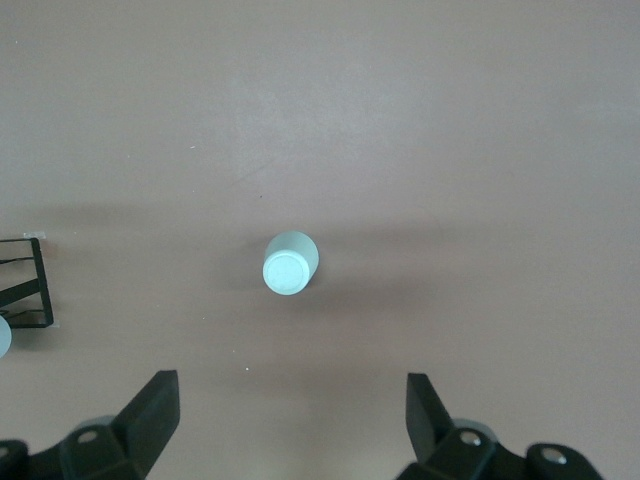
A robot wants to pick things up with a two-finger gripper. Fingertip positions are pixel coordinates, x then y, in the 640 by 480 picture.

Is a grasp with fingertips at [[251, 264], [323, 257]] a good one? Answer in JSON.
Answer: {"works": true}

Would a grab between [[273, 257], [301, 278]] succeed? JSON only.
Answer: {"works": false, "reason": "too_narrow"}

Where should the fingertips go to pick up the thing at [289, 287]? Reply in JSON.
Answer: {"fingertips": [[260, 252], [319, 274]]}

